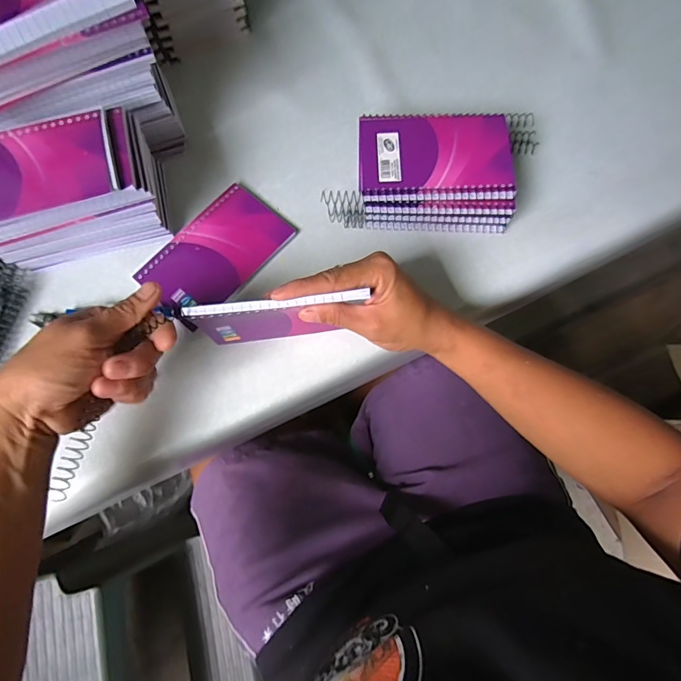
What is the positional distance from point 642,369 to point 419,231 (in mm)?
918

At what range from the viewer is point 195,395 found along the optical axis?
355mm

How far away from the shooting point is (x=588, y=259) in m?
0.388

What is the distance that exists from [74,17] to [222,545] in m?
0.478

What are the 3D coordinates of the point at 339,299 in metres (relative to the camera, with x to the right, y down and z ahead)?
(0.000, -0.029, 0.291)

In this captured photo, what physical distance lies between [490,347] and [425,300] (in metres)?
0.061

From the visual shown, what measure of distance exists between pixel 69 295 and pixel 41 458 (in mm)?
177

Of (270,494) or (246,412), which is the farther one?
(270,494)

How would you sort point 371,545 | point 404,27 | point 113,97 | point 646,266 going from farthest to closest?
1. point 646,266
2. point 404,27
3. point 371,545
4. point 113,97

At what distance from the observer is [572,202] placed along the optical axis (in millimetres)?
386

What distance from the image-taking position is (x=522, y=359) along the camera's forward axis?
316mm

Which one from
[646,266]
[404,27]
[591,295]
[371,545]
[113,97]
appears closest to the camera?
[113,97]

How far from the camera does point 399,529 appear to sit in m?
0.395

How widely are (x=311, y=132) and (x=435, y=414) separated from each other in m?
0.327

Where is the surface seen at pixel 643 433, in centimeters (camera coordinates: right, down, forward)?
(21.5, 6.6, 29.4)

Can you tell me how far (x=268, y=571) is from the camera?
43.0 centimetres

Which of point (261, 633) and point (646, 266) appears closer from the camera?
point (261, 633)

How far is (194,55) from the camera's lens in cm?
45.4

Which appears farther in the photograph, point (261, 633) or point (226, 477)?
point (226, 477)

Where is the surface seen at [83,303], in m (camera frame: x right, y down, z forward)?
(-0.229, -0.033, 0.382)

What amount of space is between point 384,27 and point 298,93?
4.95 inches

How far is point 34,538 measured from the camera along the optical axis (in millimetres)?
267

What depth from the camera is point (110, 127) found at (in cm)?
32.4
